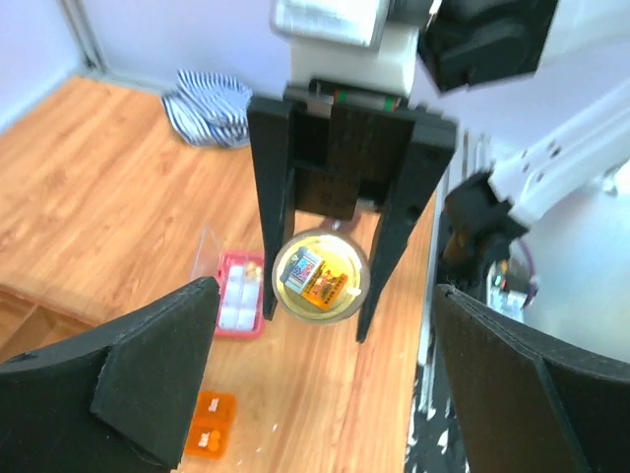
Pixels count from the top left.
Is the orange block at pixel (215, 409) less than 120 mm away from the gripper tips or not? no
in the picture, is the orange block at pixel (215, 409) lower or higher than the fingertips lower
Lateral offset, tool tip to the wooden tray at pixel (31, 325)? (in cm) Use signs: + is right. -30.9
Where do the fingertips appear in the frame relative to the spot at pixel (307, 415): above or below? above
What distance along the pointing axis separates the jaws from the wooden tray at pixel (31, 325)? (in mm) 101
